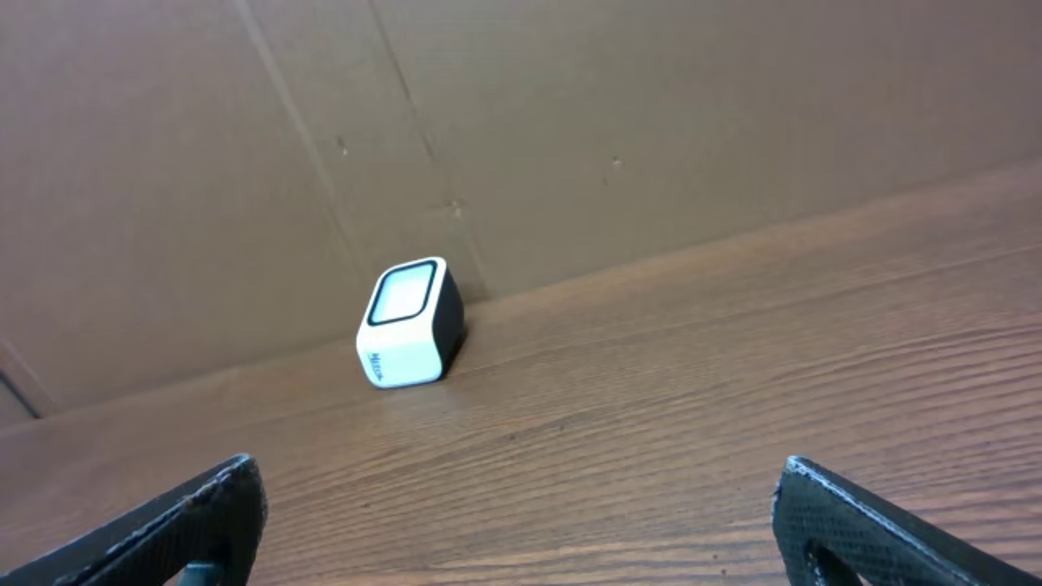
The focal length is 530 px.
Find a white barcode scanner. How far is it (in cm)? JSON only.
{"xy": [411, 332], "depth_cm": 51.3}
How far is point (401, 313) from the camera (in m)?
0.538
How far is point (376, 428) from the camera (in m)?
0.487
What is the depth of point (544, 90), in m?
0.556
